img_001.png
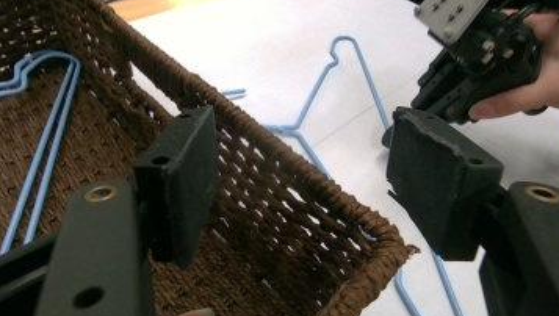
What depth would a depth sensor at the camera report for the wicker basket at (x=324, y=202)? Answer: 15.7 centimetres
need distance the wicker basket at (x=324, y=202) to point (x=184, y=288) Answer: 12.6 centimetres
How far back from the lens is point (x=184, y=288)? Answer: 22.3 centimetres
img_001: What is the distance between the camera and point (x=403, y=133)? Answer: 10.6 centimetres
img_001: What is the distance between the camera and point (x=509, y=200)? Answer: 7.3 centimetres
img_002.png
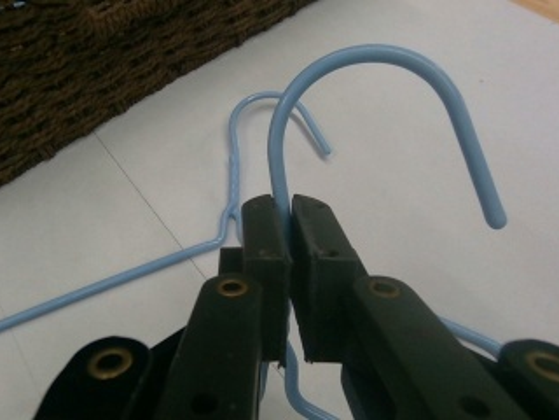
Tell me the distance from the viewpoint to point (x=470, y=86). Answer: 25.4 centimetres
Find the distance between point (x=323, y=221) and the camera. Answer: 9.4 centimetres
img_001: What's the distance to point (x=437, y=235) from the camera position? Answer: 8.8 centimetres
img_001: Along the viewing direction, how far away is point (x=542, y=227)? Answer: 6.3 centimetres
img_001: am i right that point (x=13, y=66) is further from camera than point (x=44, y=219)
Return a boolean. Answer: true
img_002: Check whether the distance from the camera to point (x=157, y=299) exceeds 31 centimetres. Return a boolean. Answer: false
